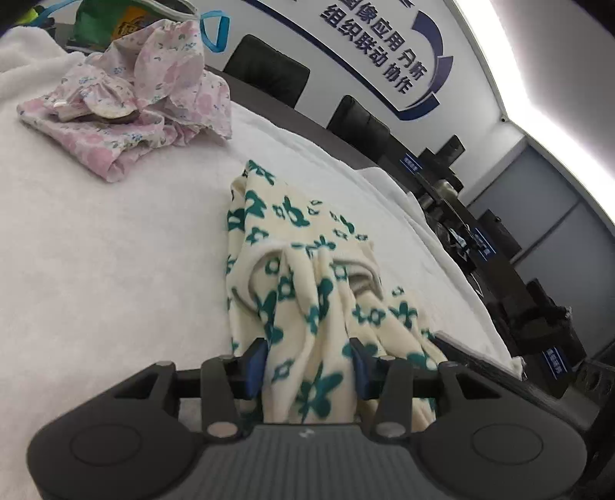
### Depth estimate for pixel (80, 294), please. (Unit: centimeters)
11.1 centimeters, roughly.

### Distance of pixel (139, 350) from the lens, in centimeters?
Roughly 11.8 centimeters.

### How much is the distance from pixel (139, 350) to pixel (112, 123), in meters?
Around 0.196 meters.

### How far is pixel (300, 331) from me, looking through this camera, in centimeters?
Somewhere near 13.4 centimeters.

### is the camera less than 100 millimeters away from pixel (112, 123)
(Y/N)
N

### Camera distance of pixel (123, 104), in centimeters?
The depth is 16.3 centimeters.

